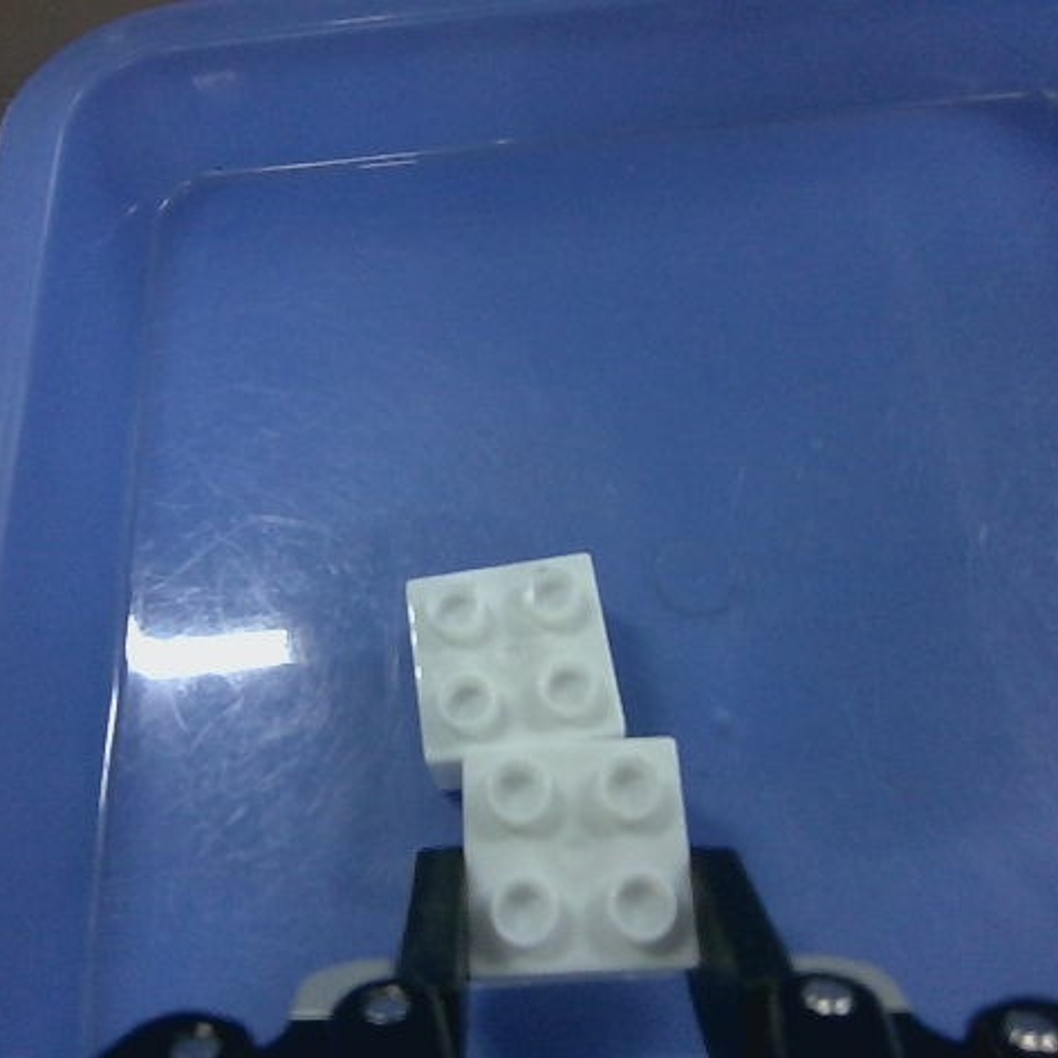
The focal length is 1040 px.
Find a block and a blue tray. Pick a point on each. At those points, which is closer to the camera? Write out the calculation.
Block: pixel (507, 639), depth ≈ 17.0 cm
Blue tray: pixel (801, 312), depth ≈ 22.1 cm
Depths: 17.0 < 22.1
Closer: block
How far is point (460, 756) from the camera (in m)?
0.163
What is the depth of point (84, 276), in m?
0.216
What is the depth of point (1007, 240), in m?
0.226
